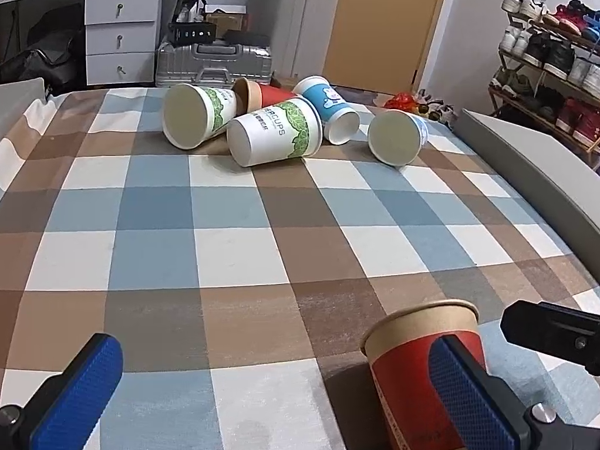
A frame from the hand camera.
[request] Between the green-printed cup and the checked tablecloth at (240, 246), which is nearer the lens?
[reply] checked tablecloth
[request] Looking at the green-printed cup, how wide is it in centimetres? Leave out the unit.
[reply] 5.6
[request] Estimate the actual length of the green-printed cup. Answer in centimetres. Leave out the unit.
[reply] 9.8
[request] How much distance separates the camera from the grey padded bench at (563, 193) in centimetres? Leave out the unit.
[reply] 38.9
